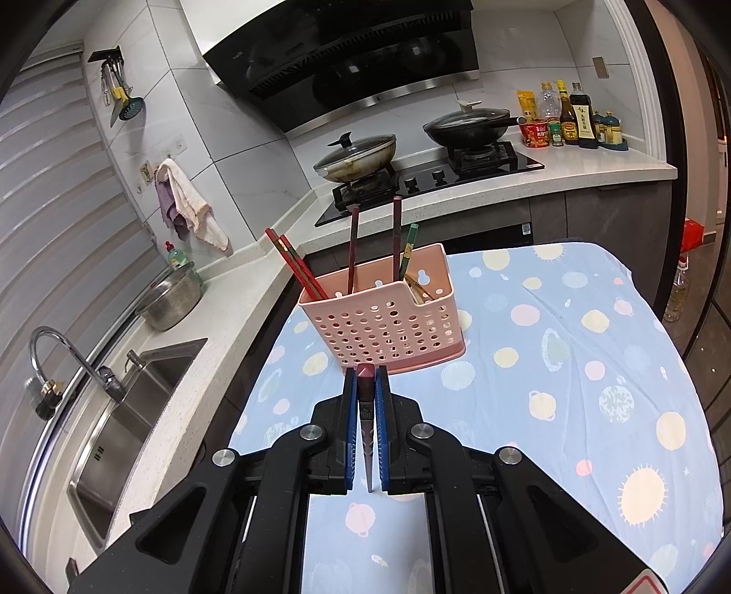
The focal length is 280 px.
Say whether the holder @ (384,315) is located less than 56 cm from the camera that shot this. yes
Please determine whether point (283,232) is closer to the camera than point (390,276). no
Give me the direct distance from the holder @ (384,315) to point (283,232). 77.2 cm
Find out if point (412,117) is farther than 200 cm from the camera no
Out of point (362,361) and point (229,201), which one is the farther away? point (229,201)
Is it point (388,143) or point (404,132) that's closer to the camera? point (388,143)
